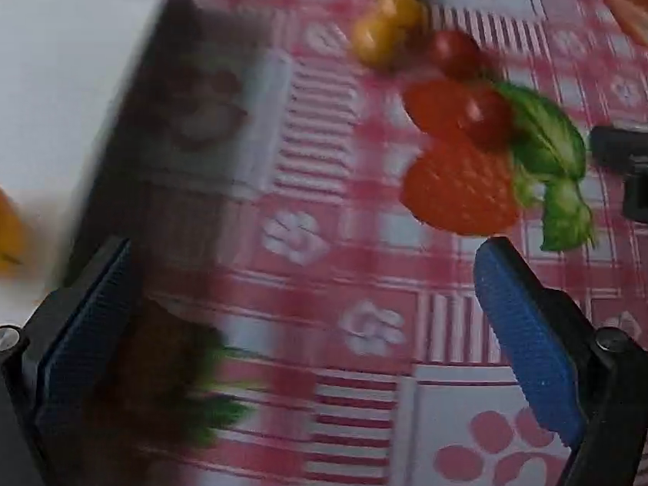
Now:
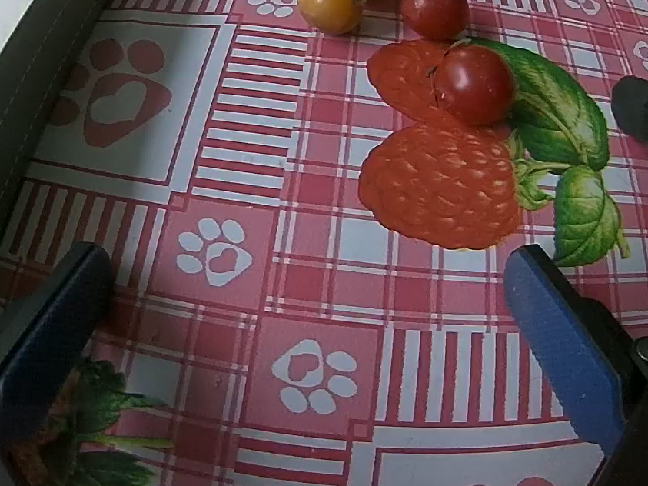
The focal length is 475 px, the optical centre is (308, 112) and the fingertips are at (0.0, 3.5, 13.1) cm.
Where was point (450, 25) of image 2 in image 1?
[467, 70]
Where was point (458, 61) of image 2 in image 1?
[472, 98]
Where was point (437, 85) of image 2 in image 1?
[456, 116]
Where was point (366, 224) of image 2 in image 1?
[405, 218]
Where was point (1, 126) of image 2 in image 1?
[114, 138]
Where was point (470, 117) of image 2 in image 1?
[481, 140]
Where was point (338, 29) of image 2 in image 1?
[379, 67]
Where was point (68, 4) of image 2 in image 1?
[156, 36]
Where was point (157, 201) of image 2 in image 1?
[246, 198]
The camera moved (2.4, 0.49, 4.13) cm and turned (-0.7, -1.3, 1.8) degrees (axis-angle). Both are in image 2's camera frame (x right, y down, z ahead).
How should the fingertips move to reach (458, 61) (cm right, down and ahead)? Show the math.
In image 1: (472, 98)
Lens distortion: too large to triangulate
Depth by eye ≈ 13.1 cm
Right of the camera ≈ 4.3 cm
Down from the camera ≈ -1.5 cm
Offset = (right, down, depth) - fingertips = (4.3, -1.5, 13.1) - (0.0, 3.5, 13.1) = (4.3, -5.0, 0.0) cm
Would the fingertips close on that exact spot? no
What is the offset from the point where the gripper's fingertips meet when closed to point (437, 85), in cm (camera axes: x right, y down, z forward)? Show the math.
In image 1: (456, 116)
Lens distortion: too large to triangulate
Depth by eye ≈ 13.6 cm
Right of the camera = (x - centre x) · depth / focal length = (437 - 308) · 13.6 / 475 = 3.7 cm
Down from the camera = (y - centre y) · depth / focal length = (85 - 112) · 13.6 / 475 = -0.8 cm
Offset = (right, down, depth) - fingertips = (3.7, -0.8, 13.6) - (0.0, 3.5, 13.1) = (3.7, -4.3, 0.5) cm
Would the fingertips close on that exact spot? no
